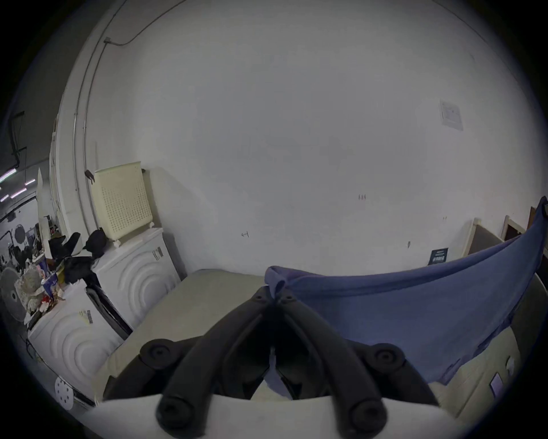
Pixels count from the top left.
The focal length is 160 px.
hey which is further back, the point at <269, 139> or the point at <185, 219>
The point at <185, 219>, it's more distant.
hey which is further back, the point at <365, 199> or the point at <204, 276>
The point at <204, 276>, it's more distant.
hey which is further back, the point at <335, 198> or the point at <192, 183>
The point at <192, 183>, it's more distant.
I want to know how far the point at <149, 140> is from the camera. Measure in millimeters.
858 millimetres from the camera.
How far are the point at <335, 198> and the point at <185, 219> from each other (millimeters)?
It comes to 946 millimetres.
